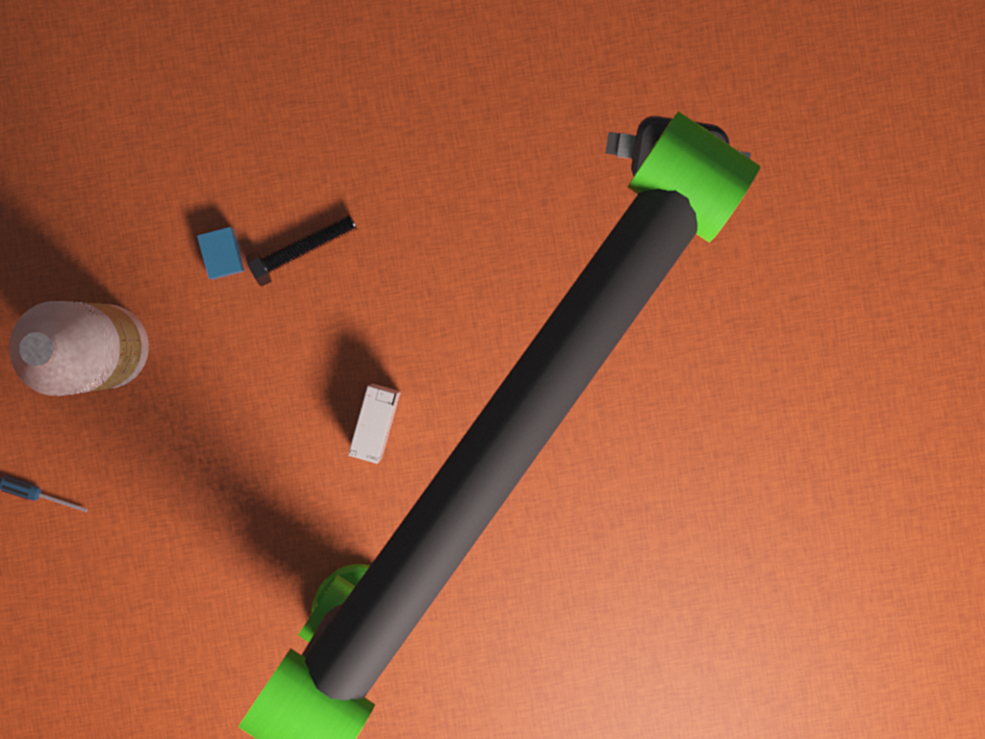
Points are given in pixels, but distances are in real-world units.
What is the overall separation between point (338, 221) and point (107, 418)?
318 millimetres

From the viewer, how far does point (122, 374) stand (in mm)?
1936

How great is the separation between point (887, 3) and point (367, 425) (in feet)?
2.285

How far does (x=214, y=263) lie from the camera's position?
6.544 feet

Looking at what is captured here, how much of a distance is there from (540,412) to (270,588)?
0.659m

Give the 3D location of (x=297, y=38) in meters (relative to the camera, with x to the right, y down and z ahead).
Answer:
(-0.203, -0.346, 2.021)

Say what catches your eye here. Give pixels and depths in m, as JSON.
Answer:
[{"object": "bottle", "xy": [77, 347], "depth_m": 1.762}, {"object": "block", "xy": [221, 253], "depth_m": 1.994}]

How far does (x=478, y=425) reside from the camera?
4.825 ft

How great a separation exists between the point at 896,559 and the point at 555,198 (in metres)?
0.520

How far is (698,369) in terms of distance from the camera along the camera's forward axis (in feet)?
6.650

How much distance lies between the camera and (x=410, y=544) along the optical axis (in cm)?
145.1

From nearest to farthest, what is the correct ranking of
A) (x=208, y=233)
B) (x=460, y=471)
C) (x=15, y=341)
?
1. (x=460, y=471)
2. (x=15, y=341)
3. (x=208, y=233)

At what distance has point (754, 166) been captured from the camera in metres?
1.491

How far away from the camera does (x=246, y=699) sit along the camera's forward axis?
2.034 m

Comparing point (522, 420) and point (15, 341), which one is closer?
point (522, 420)

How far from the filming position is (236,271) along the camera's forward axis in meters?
1.999

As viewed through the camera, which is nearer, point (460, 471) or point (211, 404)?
point (460, 471)

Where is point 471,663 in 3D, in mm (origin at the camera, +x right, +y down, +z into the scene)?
(-22, 308, 2033)
